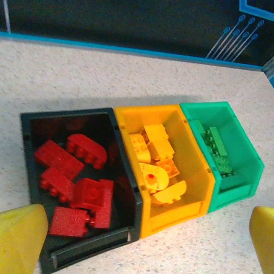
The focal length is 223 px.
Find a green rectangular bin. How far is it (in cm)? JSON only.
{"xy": [208, 105], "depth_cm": 40.8}
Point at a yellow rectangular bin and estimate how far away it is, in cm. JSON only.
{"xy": [147, 109], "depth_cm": 34.7}
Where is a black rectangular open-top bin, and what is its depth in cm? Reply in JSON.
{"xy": [70, 112], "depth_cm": 28.9}
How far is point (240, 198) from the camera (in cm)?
38.7
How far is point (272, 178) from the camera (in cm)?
49.6
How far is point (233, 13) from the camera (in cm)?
53.4
